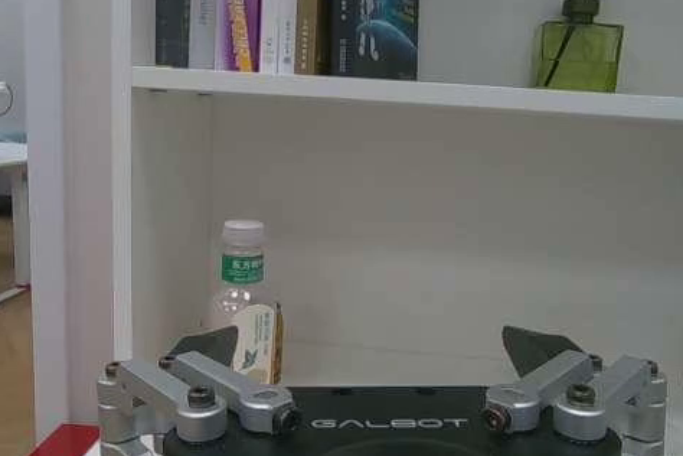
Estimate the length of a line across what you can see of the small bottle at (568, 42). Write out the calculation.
Actual size: about 8.8 cm
Edges: (538, 40), (620, 47)
Apparent size = sqrt((620 - 538)^2 + (47 - 40)^2) = 82 px
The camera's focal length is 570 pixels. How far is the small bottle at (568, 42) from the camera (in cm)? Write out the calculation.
Depth = focal length * actual size / apparent size = 570 * 8.8 / 82 = 61.2 cm
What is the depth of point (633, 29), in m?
0.658
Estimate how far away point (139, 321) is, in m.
0.537
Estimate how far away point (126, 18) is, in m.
0.476
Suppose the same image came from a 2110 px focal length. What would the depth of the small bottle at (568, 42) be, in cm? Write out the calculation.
Depth = focal length * actual size / apparent size = 2110 * 8.8 / 82 = 226.4 cm
